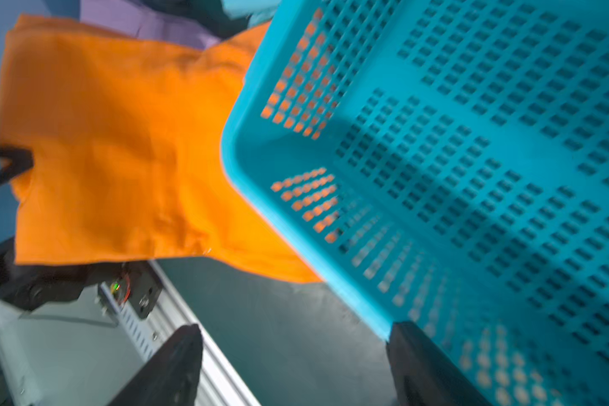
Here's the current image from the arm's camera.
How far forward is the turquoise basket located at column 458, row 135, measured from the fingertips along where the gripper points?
0.151 metres
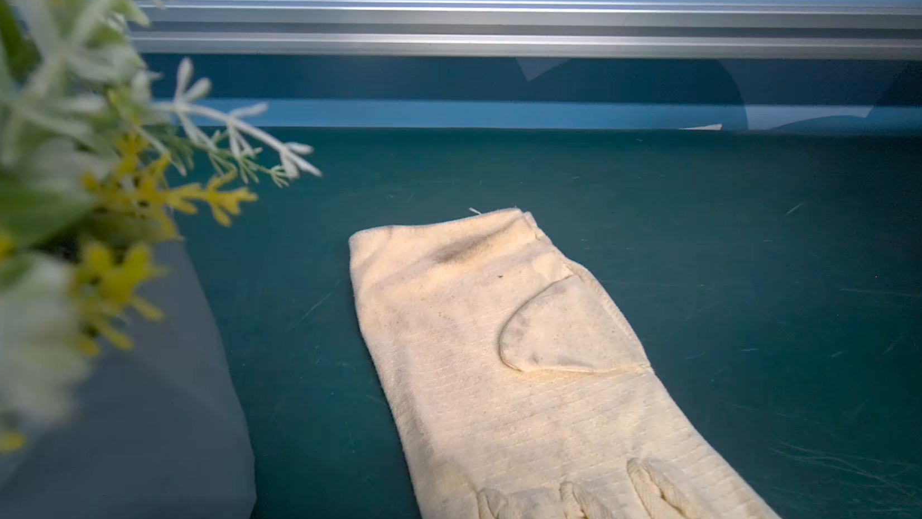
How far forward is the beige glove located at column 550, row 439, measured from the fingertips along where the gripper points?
0.070 metres
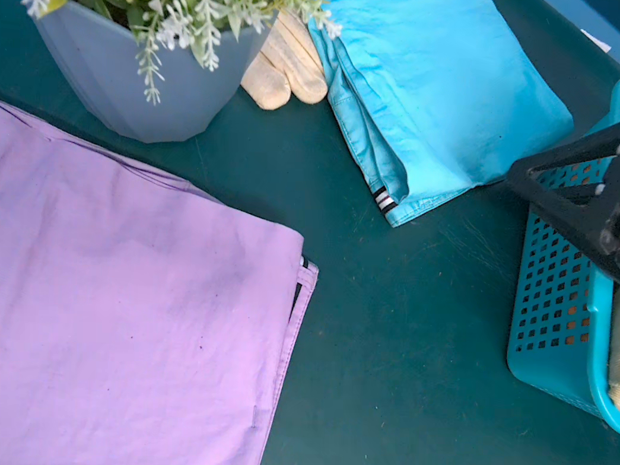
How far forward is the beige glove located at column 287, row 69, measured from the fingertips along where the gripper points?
0.269 metres
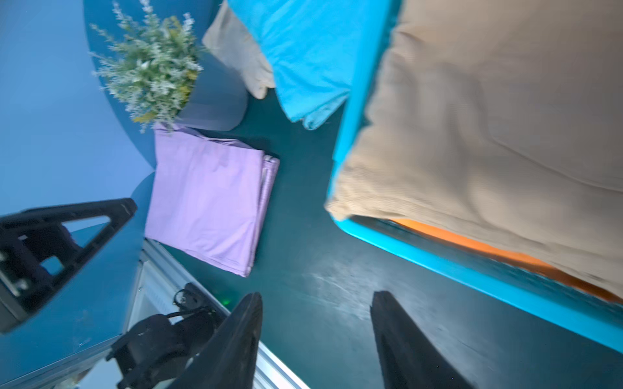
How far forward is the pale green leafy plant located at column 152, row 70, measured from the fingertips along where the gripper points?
0.266 metres
